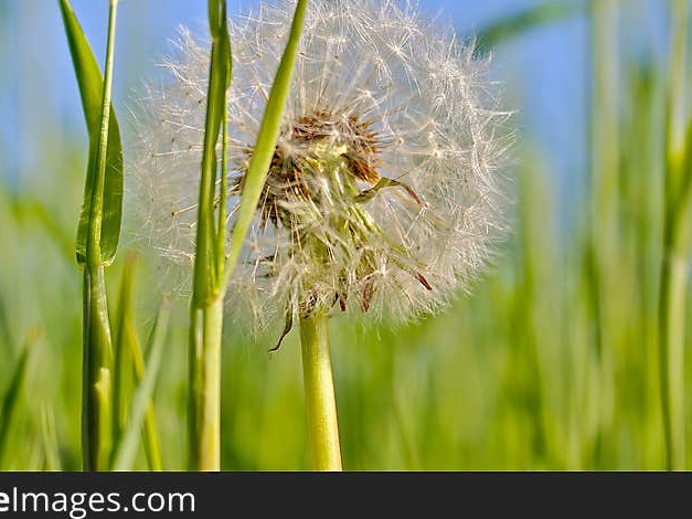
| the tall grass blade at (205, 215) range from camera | 16.2 cm |
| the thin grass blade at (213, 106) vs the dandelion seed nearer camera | The thin grass blade |
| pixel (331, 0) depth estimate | 24.3 cm |
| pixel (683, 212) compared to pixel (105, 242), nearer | Pixel (105, 242) |
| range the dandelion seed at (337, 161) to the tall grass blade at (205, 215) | 5.5 cm |
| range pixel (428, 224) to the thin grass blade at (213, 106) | 6.4 cm |
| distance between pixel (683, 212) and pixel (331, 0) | 6.4 cm |
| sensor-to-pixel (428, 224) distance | 22.3 cm |
